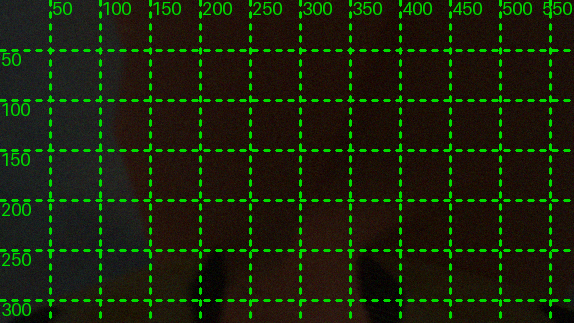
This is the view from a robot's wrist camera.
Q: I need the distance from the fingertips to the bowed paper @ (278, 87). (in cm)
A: roughly 4.8 centimeters
